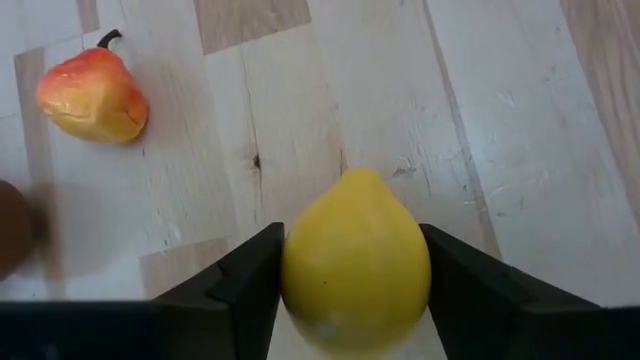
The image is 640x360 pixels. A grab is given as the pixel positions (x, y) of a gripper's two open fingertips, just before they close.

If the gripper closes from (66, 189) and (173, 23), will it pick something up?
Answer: Yes

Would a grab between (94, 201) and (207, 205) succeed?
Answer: No

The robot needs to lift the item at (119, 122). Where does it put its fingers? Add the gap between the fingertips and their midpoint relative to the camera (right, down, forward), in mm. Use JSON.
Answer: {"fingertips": [[102, 20], [127, 186]], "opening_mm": 71, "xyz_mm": [-82, -32, 129]}

